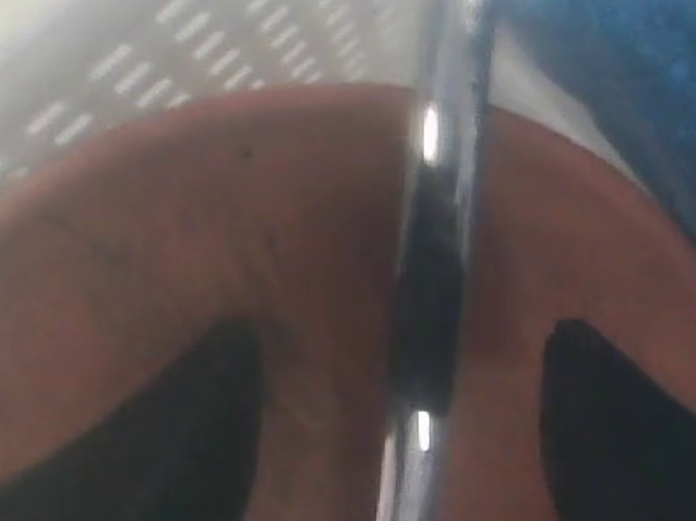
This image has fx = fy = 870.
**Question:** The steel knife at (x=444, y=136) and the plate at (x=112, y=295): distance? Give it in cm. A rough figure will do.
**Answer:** I get 5 cm.

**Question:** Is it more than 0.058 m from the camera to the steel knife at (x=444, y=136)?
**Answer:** yes

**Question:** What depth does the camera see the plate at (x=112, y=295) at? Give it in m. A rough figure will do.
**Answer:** About 0.12 m from the camera.

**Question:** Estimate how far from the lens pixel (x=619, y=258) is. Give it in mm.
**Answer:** The camera is 133 mm from pixel (x=619, y=258).

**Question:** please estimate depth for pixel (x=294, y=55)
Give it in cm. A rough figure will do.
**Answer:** Somewhere near 12 cm.

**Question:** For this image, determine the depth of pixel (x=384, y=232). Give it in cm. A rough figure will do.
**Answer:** Around 13 cm.

